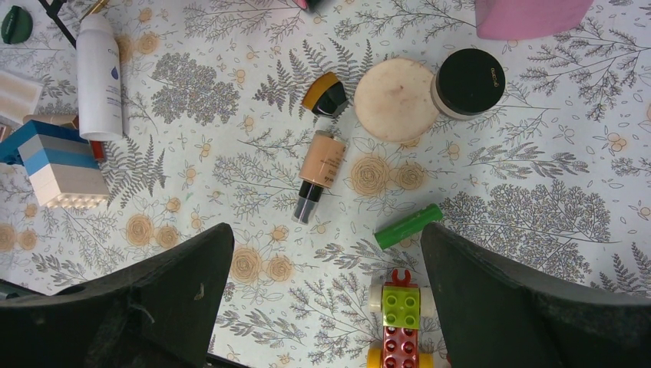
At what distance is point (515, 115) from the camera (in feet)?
1.070

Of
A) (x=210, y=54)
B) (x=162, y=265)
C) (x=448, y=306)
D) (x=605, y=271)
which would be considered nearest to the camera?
(x=162, y=265)

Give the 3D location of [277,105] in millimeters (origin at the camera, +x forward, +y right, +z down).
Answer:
(380, -59, -94)

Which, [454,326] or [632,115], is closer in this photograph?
[454,326]

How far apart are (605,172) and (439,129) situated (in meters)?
0.155

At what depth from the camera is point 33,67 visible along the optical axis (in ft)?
1.515

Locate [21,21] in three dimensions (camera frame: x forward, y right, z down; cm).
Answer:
(46.3, -43.1, -23.4)

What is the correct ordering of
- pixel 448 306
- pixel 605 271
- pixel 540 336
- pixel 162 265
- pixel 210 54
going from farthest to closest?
pixel 210 54
pixel 605 271
pixel 448 306
pixel 162 265
pixel 540 336

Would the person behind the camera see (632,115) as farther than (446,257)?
Yes

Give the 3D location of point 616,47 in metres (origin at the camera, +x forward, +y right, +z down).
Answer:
(0.311, 0.273, -0.133)

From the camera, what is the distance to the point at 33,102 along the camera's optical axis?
45.5 cm

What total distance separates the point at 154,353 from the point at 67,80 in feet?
1.697

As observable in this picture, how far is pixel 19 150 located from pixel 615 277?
630mm

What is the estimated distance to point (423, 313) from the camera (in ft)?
1.016

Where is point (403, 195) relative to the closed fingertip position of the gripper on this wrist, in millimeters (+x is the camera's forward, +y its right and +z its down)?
(194, 78, -10)

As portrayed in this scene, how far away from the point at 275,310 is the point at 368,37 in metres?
0.318

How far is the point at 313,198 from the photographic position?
33.7cm

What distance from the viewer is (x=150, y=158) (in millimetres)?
411

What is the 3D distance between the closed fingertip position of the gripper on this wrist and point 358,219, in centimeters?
20.6

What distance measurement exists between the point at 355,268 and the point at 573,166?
9.17 inches

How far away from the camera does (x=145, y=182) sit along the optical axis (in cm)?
41.1

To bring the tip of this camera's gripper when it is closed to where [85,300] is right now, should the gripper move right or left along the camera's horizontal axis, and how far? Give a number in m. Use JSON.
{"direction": "left", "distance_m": 0.045}

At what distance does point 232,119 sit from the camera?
39.1cm

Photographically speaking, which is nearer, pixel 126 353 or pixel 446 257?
pixel 126 353

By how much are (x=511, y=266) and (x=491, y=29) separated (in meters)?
0.308

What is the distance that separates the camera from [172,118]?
408 millimetres

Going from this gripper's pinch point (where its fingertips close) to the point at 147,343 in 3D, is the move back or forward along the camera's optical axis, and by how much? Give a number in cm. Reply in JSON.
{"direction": "back", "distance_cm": 7.0}
